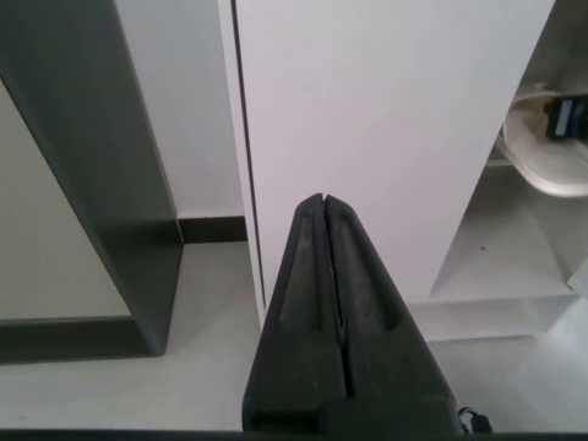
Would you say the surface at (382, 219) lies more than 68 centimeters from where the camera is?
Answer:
No
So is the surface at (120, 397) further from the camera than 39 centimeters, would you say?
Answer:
Yes
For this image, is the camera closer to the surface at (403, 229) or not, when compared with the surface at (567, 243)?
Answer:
Yes
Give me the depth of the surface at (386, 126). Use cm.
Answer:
36.4
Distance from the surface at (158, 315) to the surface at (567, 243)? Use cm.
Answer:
64.9
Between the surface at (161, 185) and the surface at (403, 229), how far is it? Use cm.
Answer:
41.9
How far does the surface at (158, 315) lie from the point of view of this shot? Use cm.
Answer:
63.0
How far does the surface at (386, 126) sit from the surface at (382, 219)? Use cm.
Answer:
12.1
